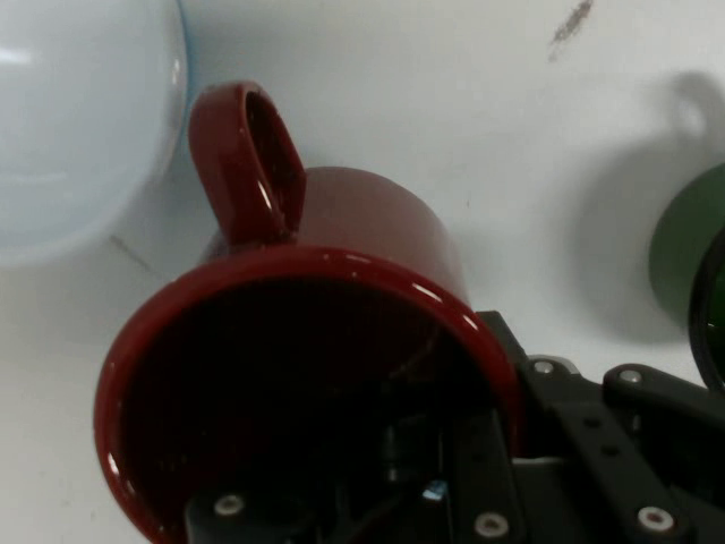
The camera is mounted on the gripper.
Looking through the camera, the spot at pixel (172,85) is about 279 millimetres away.
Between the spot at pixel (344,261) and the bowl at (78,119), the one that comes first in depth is the spot at pixel (344,261).
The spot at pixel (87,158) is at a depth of 295 millimetres.
